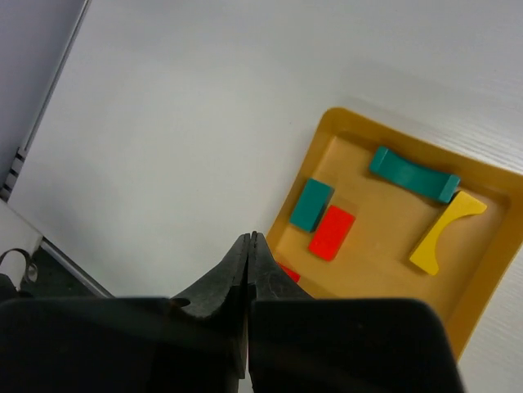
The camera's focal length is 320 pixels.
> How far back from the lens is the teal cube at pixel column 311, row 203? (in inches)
~12.7 in
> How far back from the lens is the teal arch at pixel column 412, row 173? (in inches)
~11.9 in
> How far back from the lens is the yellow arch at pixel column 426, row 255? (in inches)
~11.4 in
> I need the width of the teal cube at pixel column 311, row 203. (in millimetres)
~28 mm
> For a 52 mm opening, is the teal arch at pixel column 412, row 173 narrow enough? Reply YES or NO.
YES
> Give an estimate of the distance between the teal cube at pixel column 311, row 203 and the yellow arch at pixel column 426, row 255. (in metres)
~0.115 m
